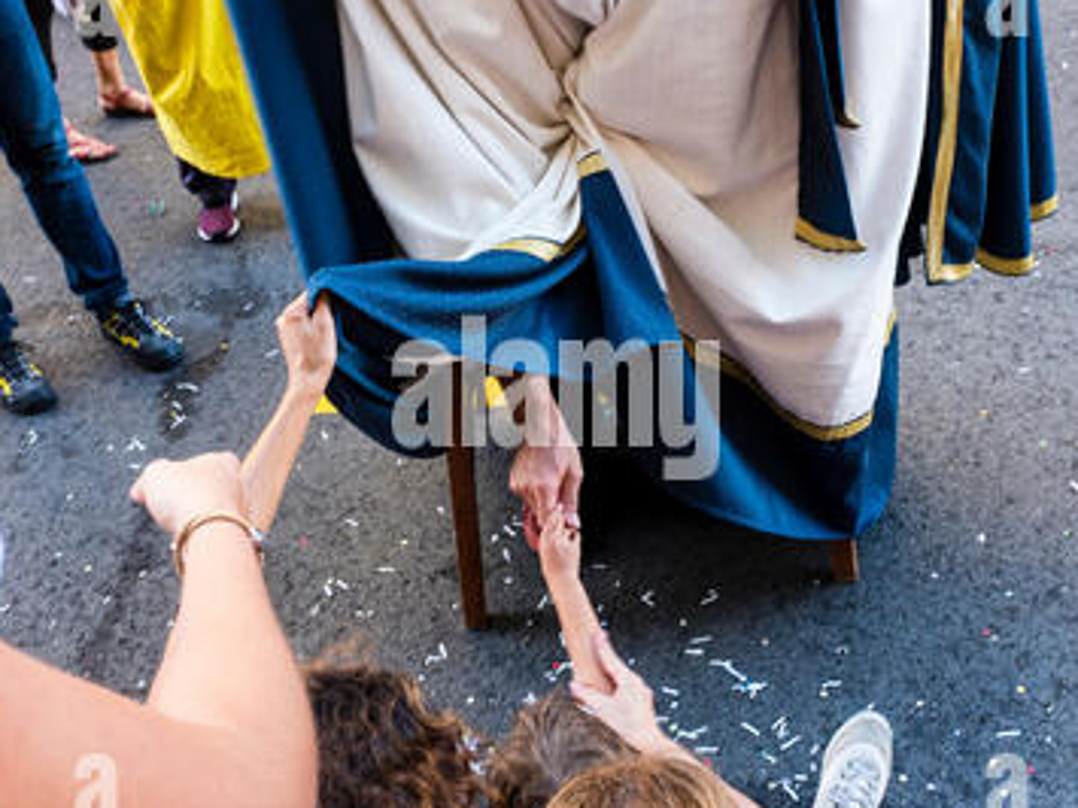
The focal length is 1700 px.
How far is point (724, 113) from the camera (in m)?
1.925
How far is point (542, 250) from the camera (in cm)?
189.3
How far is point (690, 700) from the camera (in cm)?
220.7
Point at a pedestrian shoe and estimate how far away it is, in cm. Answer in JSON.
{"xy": [854, 782], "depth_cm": 199.1}
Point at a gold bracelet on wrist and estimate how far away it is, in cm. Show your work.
Position in the image: (204, 520)
Edges: (171, 548), (256, 527)
Apparent span = sqrt((256 - 171)**2 + (548 - 527)**2) = 88 px
Physical span ~ 7.3 cm
Depth = focal length * physical span / apparent span = 1700 * 7.3 / 88 = 141.0 cm
